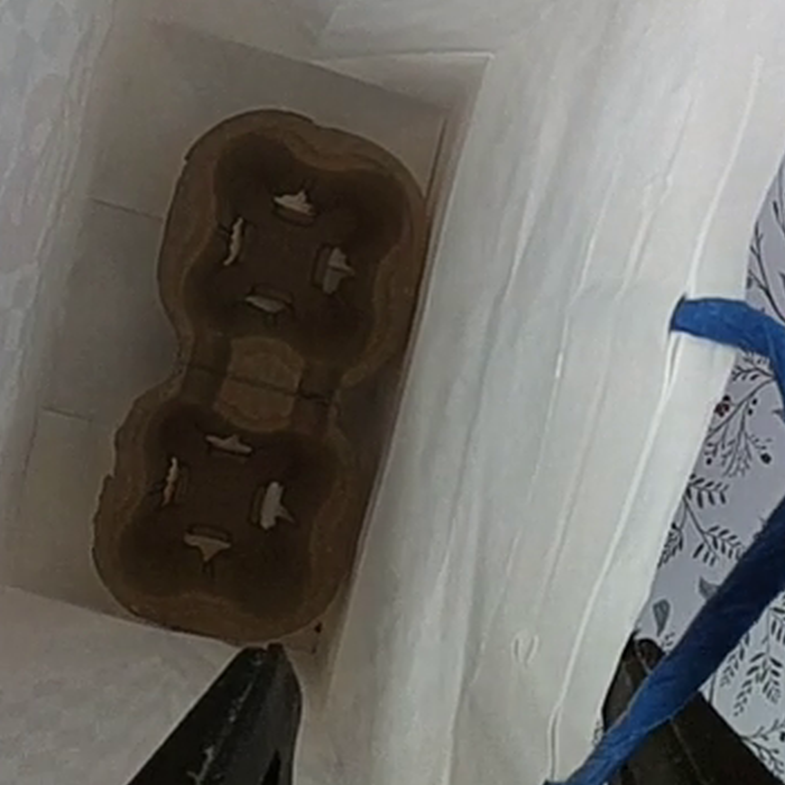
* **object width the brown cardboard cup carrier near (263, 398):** 9 cm
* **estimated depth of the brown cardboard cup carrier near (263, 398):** 30 cm
